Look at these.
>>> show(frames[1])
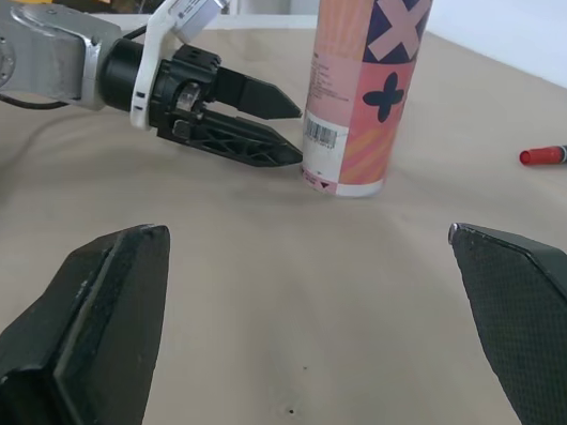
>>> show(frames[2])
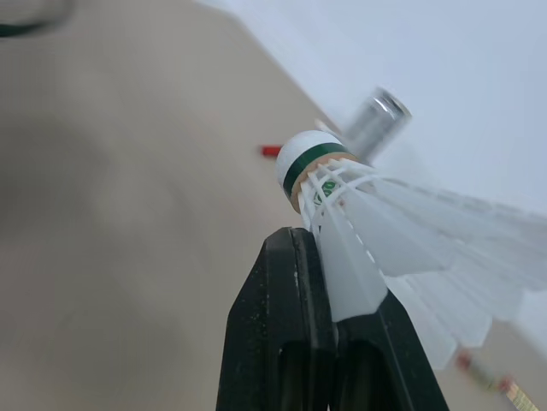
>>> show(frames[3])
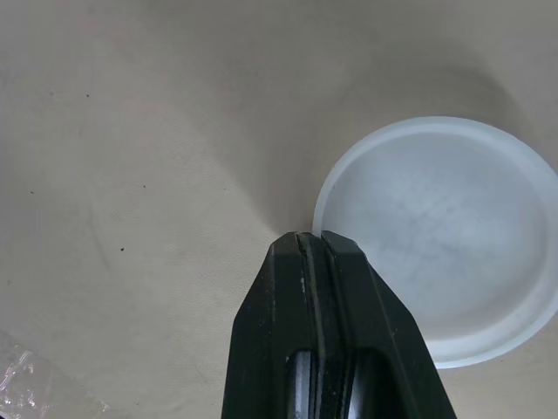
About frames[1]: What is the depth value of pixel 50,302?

6.2 centimeters

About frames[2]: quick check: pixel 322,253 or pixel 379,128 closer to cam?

pixel 322,253

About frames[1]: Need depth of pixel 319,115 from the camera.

27.0 centimeters

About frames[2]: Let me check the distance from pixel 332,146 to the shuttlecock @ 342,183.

2.4 centimeters

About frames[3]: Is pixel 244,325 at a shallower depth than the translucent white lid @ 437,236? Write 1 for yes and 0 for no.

1

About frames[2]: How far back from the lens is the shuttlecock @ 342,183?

9.3 centimeters

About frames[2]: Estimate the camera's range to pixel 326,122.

76.0 centimeters

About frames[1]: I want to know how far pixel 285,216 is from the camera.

28.0 centimeters

